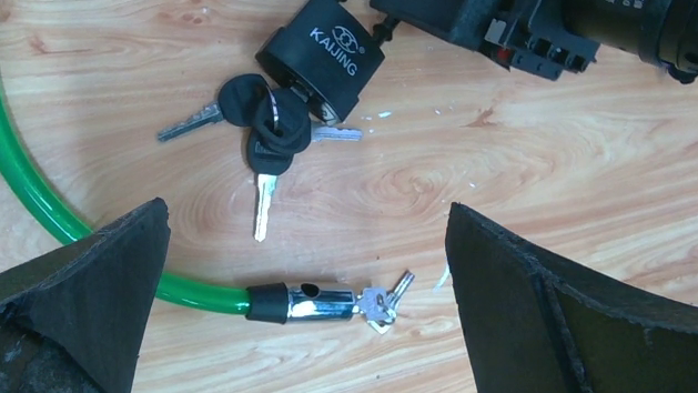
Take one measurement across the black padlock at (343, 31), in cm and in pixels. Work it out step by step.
Real size ≈ 5.0 cm
Opposite edges: (308, 1), (381, 63)
Apparent size = sqrt((381 - 308)^2 + (63 - 1)^2) = 96 px
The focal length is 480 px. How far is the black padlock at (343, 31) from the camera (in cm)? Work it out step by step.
Depth = focal length * real size / apparent size = 480 * 5.0 / 96 = 25.0 cm
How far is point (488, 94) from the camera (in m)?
0.318
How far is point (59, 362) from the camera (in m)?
0.085
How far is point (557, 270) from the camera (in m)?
0.094
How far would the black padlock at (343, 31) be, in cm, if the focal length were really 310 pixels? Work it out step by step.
Depth = focal length * real size / apparent size = 310 * 5.0 / 96 = 16.1 cm
